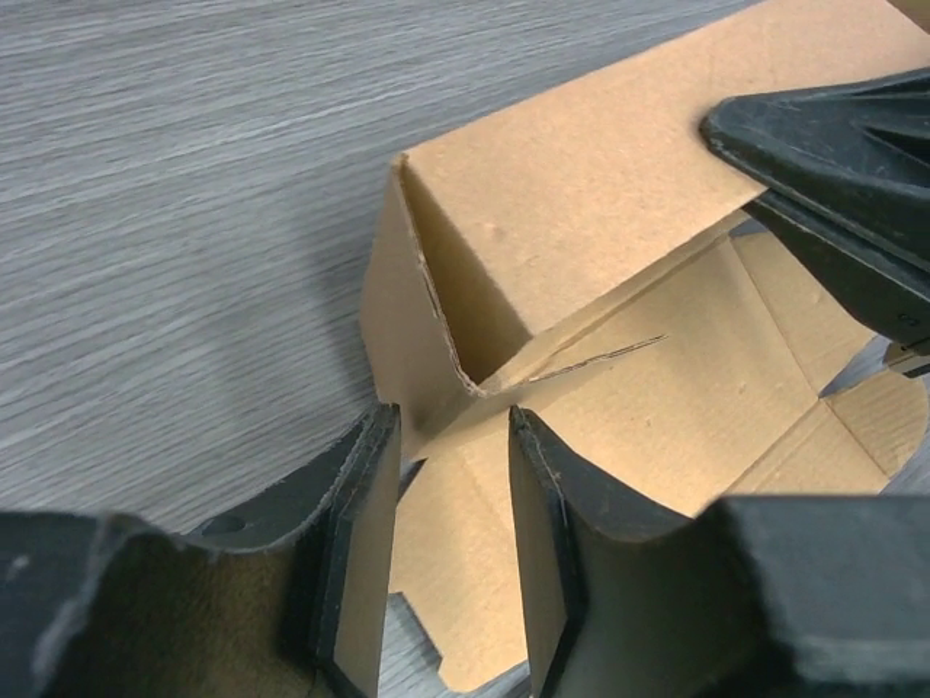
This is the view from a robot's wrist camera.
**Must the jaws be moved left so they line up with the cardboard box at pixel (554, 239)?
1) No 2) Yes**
1

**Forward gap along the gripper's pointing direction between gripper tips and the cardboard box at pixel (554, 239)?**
1.7 cm

